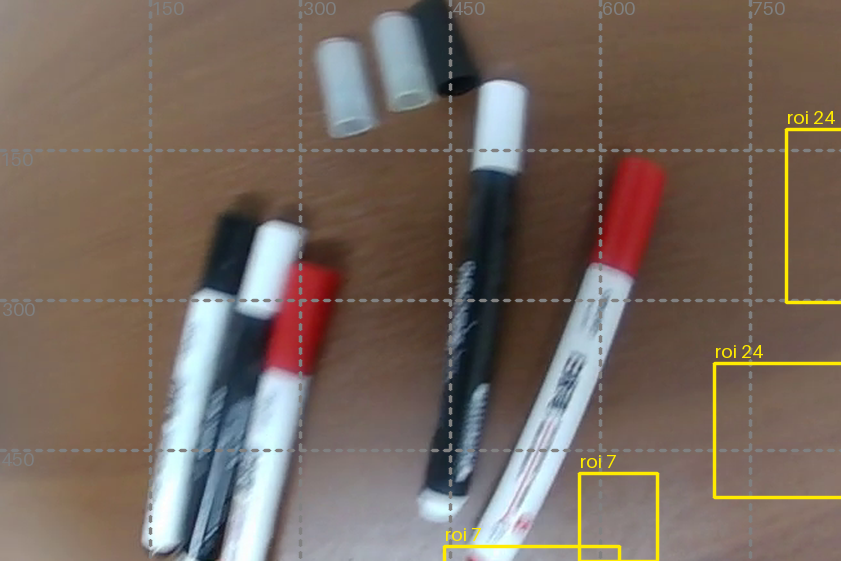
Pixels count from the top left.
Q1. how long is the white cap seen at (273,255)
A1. about 3.5 cm

